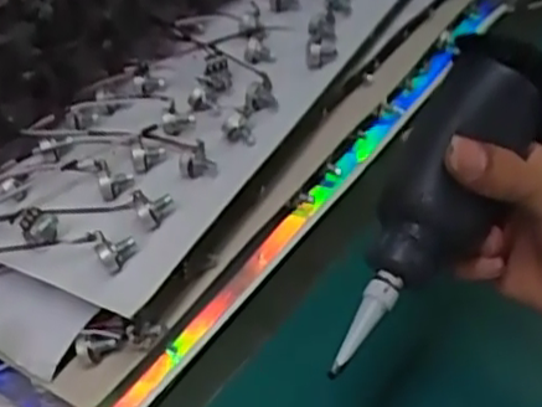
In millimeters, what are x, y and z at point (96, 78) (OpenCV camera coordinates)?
(-113, -81, 503)

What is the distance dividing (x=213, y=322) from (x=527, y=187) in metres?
0.212

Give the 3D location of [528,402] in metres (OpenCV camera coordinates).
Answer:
(0.150, 0.116, 0.447)

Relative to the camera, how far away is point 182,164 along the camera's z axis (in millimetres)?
435

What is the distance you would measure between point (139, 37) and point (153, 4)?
0.103 ft

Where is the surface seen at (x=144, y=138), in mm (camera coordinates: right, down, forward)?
(-73, -38, 447)

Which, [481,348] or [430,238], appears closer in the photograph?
[430,238]

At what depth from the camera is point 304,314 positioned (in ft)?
1.492

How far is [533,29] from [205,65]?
28.8 centimetres

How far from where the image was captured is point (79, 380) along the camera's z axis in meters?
0.404

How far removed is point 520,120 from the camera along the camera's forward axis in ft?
1.128

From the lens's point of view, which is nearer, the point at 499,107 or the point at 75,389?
the point at 499,107

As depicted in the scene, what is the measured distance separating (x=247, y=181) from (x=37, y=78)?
17.3 cm

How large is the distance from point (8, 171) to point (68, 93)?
8.7 centimetres

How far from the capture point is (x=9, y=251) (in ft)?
1.339

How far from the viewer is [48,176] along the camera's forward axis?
0.441 m

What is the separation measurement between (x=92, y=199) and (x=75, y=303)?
0.212 feet

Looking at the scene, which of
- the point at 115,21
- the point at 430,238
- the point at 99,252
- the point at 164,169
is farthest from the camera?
the point at 115,21

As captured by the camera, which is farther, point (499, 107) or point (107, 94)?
point (107, 94)

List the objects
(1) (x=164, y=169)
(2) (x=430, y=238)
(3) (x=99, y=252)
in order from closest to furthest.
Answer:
(2) (x=430, y=238) < (3) (x=99, y=252) < (1) (x=164, y=169)

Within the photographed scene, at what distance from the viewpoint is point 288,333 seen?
0.442 m

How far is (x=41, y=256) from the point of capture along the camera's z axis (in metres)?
0.398

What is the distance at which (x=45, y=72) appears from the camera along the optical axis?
51.6 centimetres
